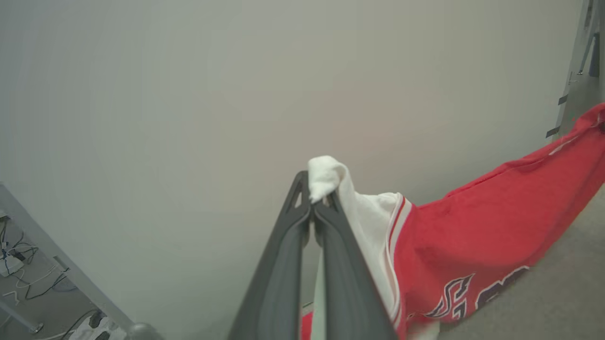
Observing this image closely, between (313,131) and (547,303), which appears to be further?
(313,131)

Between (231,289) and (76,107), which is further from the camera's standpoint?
(231,289)

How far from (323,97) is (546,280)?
0.377 m

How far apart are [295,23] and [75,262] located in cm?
53.5

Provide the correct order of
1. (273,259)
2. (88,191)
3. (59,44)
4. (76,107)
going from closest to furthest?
(273,259), (59,44), (76,107), (88,191)

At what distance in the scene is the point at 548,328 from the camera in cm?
20.8

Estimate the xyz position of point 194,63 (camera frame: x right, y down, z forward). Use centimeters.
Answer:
(-15.0, -14.0, 32.0)

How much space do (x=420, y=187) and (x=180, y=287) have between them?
55.4 centimetres

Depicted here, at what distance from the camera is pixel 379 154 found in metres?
0.460

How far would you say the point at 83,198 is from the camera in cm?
34.2

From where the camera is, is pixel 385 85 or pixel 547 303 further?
pixel 385 85

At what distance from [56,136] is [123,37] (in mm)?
168

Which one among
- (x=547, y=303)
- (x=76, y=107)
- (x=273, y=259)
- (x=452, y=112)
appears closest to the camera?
(x=273, y=259)

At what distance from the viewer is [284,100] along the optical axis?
0.372 meters

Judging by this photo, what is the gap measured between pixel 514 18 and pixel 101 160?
2.593 feet

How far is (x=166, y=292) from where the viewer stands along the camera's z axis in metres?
0.445

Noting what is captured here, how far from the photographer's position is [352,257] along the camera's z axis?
63 mm

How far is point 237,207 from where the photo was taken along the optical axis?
16.46 inches

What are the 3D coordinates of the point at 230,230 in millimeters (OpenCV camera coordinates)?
(-133, 129, 431)

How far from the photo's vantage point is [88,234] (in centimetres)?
36.4

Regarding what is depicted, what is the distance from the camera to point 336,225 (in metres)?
0.073

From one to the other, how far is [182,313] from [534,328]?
57.3 cm

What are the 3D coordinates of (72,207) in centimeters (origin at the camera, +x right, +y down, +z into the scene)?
(-35.6, 7.0, 34.2)
